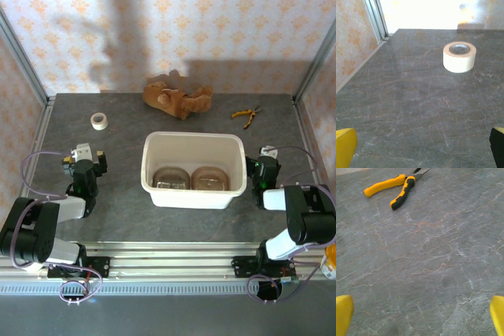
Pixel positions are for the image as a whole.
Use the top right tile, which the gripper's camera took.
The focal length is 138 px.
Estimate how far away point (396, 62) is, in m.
0.341
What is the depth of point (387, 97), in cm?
26.0
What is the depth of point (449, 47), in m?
0.295
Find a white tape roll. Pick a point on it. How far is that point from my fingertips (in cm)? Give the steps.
Where the fingertips would meet: pixel (421, 135), depth ≈ 9.4 cm
White tape roll: pixel (460, 56), depth ≈ 26.7 cm
Forward = object depth − fingertip depth = 26.7 − 9.4 = 17.3 cm
Right of the fingertips ≈ 7.7 cm
Down from the fingertips ≈ -8.8 cm
Total distance = √(forward² + right² + down²) = √(17.3² + 7.7² + (-8.8)²) = 20.9 cm
